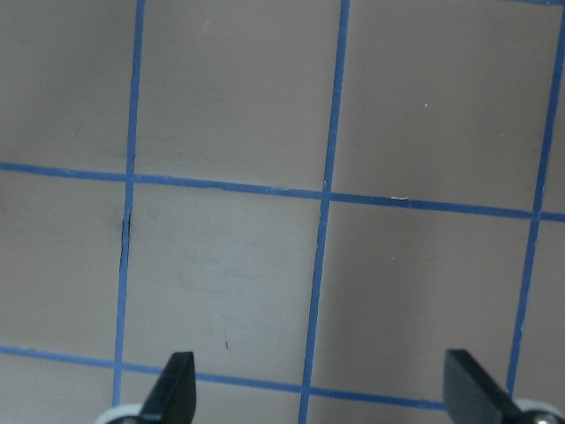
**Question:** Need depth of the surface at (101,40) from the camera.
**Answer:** 0.491m.

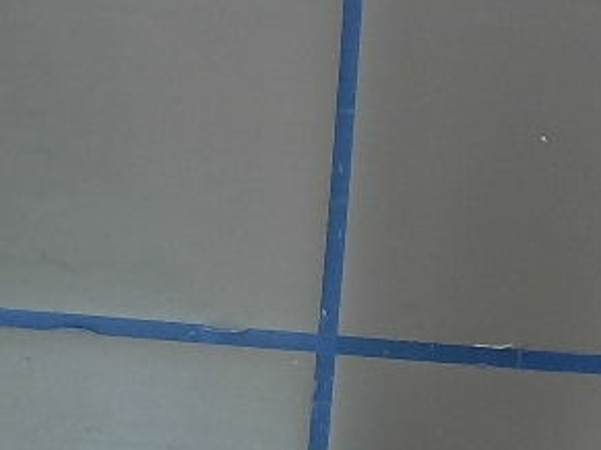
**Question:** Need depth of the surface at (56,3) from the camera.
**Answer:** 0.511m.

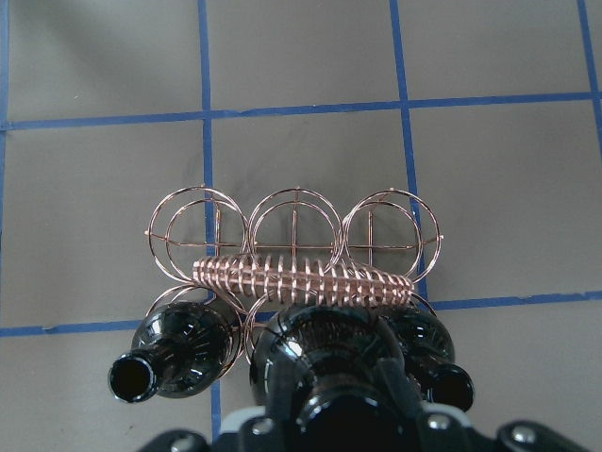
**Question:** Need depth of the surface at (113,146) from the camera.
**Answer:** 0.513m.

